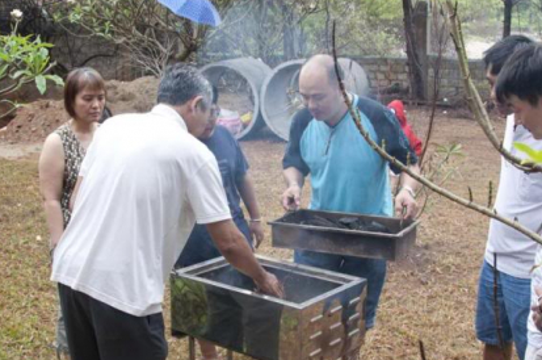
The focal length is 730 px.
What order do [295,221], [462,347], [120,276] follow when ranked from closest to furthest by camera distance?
1. [120,276]
2. [295,221]
3. [462,347]

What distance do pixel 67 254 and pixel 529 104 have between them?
181 centimetres

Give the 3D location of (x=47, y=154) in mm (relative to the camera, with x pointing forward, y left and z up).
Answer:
(3883, 1180, 134)

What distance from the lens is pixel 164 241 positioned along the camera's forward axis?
2.91 meters

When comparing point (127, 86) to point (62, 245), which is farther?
point (127, 86)

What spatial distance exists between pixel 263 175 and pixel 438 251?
347cm

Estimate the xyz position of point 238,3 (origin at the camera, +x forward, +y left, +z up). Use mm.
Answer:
(14164, 629, 3371)

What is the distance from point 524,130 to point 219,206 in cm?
144

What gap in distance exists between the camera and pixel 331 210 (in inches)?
160

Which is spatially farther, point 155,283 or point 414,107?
point 414,107

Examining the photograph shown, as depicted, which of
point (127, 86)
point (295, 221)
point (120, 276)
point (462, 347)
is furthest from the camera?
point (127, 86)

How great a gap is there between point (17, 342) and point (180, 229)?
7.65 feet

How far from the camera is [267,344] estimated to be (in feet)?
9.68

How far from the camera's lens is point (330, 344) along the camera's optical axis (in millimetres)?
3022

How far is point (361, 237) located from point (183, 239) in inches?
37.8

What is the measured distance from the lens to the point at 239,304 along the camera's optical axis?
3020 mm

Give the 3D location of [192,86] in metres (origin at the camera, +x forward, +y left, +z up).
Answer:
(3.10, 0.33, 0.39)

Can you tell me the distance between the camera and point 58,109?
13998mm

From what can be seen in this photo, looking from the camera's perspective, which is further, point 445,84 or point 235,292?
point 445,84

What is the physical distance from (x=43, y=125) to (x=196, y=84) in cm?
1118

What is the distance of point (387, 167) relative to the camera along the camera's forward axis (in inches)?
163

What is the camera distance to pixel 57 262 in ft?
9.77

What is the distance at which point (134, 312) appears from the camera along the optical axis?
2.75m
